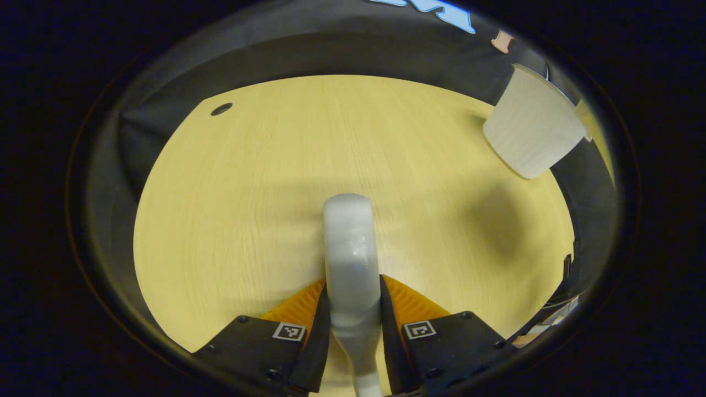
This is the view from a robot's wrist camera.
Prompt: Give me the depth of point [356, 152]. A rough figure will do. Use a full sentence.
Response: The camera sees point [356, 152] at a depth of 22 centimeters.

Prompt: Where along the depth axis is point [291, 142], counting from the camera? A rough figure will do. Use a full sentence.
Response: From where the picture was taken, point [291, 142] is about 22 centimeters away.

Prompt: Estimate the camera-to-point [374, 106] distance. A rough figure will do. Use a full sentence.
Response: Point [374, 106] appears at a camera distance of 28 centimeters.

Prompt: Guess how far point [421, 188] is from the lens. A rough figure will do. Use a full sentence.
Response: Point [421, 188] has a depth from the camera of 20 centimeters.

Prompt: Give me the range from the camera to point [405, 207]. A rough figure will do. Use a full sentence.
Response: From where the picture was taken, point [405, 207] is about 19 centimeters away.

